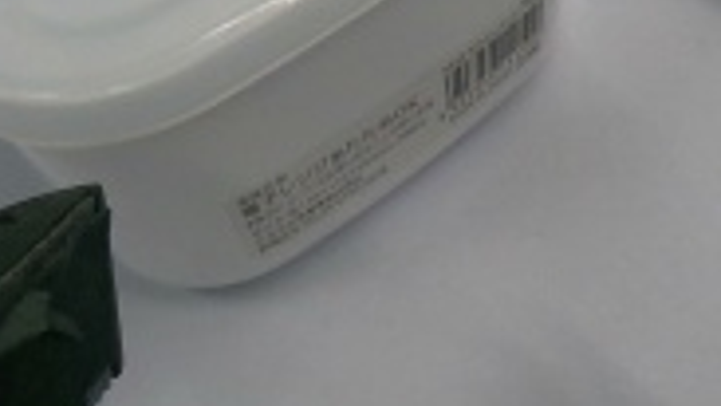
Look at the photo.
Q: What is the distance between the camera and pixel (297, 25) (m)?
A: Around 0.115 meters
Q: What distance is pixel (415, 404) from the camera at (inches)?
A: Around 5.9 inches
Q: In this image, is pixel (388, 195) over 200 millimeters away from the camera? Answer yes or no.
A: No
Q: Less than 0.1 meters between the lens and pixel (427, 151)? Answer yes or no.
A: No
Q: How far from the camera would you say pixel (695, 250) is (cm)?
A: Around 15.5 centimeters
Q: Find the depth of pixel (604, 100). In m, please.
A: Around 0.176 meters
